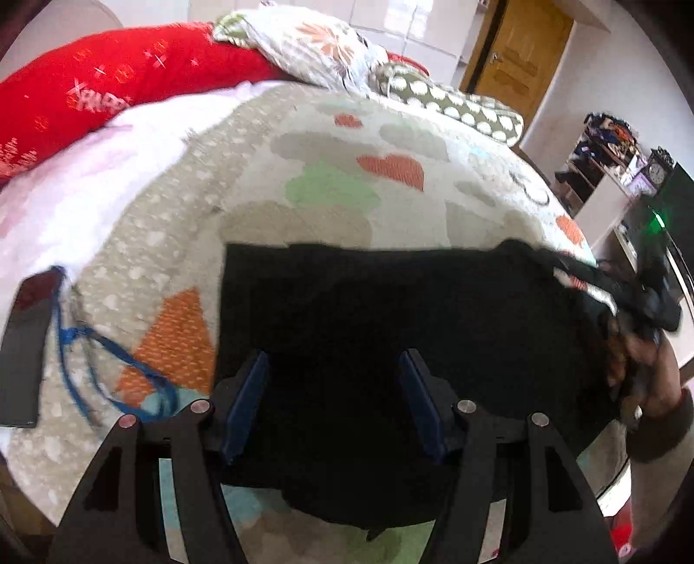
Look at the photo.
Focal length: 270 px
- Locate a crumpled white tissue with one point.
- no crumpled white tissue in this image
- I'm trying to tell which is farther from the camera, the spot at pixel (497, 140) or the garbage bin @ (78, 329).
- not in the image
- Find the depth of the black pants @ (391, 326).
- about 0.165 meters
